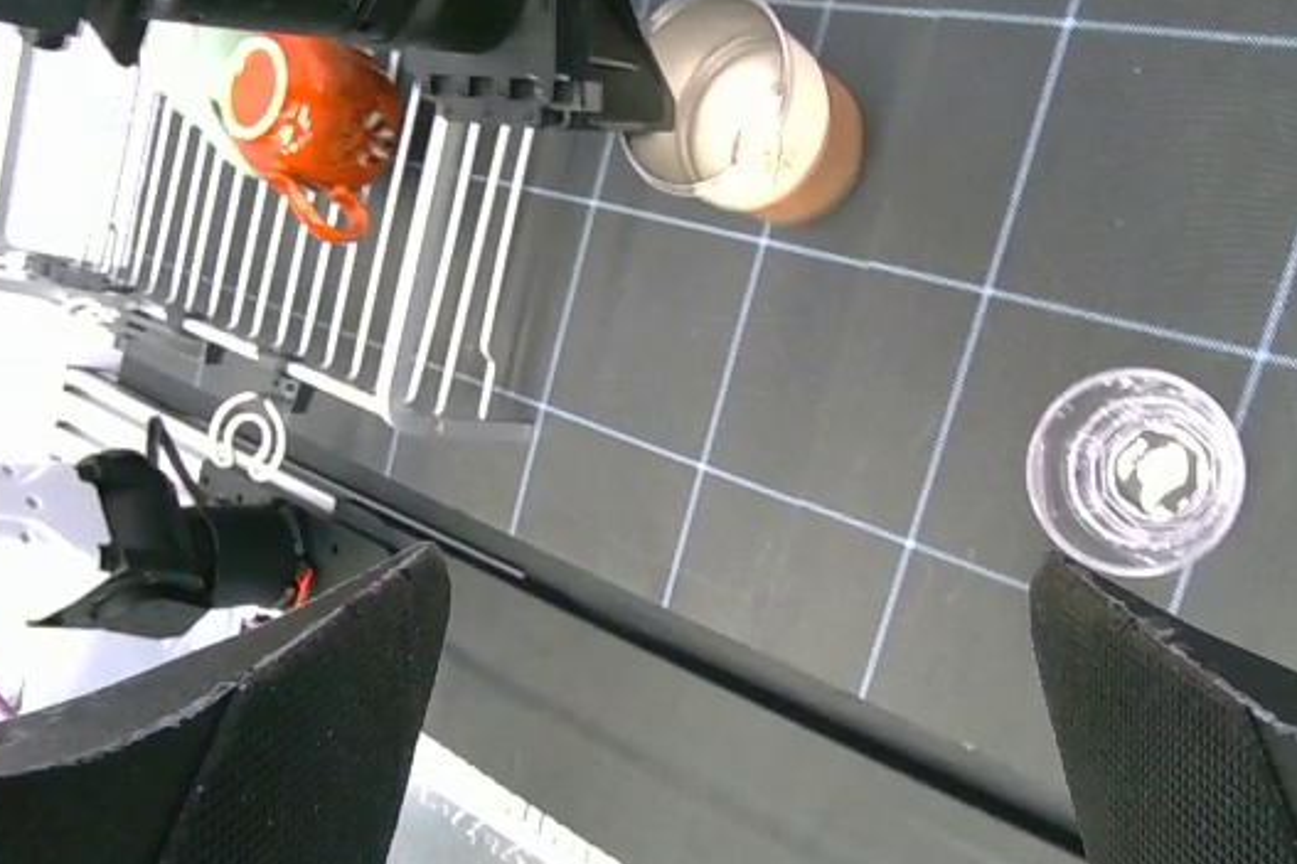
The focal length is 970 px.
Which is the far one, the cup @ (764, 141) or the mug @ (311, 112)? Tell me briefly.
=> The mug is deeper.
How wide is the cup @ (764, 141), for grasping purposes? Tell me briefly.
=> About 83 mm across.
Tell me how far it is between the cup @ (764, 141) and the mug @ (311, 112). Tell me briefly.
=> Close to 246 mm.
